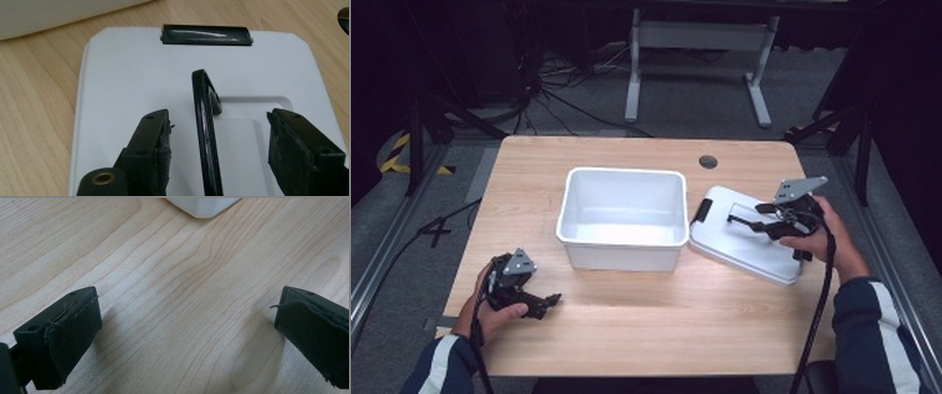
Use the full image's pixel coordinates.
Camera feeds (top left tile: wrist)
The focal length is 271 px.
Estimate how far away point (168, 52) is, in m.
0.192
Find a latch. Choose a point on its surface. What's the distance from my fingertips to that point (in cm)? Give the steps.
Where the fingertips would meet: pixel (218, 127), depth: about 11.2 cm
Latch: pixel (205, 33), depth: about 20.2 cm
Forward = object depth - fingertip depth = 20.2 - 11.2 = 9.0 cm
Right of the fingertips: about -0.2 cm
Down from the fingertips: about -6.4 cm
Distance = sqrt(forward^2 + right^2 + down^2) = sqrt(9.0^2 + (-0.2)^2 + (-6.4)^2) = 11.0 cm
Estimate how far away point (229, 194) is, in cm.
16.0
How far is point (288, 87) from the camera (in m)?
0.197
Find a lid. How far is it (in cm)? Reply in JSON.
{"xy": [121, 74], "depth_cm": 17.9}
